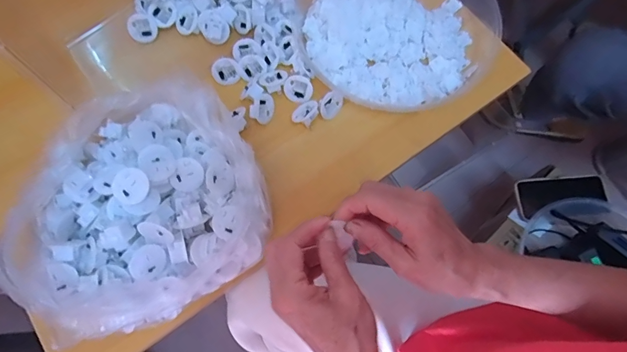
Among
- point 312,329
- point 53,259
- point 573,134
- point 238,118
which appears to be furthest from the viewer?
point 573,134

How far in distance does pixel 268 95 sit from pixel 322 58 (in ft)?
0.256

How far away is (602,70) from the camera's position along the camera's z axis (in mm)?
558

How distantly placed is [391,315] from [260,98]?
0.271 meters

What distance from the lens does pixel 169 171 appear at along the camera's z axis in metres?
0.371

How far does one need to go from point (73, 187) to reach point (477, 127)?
89.2cm

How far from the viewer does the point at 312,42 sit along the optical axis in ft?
1.525

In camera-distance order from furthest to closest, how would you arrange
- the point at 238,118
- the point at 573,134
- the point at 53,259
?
1. the point at 573,134
2. the point at 238,118
3. the point at 53,259

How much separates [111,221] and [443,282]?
0.971ft

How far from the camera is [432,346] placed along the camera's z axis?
0.374 meters

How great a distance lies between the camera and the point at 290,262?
0.285 metres

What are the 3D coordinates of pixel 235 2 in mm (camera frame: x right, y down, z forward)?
(-93, -207, 469)

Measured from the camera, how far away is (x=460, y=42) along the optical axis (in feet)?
1.565

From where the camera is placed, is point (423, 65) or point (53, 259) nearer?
point (53, 259)

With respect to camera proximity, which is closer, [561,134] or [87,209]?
[87,209]

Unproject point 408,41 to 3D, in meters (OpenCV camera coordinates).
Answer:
(0.113, -0.160, 0.467)

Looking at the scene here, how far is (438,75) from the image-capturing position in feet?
1.497

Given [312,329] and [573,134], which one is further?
[573,134]

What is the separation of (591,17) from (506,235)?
26.15 inches

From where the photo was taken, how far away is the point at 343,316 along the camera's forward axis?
27.5cm

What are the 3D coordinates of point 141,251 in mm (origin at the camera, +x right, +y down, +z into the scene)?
(-155, 68, 356)

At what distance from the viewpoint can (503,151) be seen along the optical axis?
3.151 ft

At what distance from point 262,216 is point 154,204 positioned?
0.100 metres
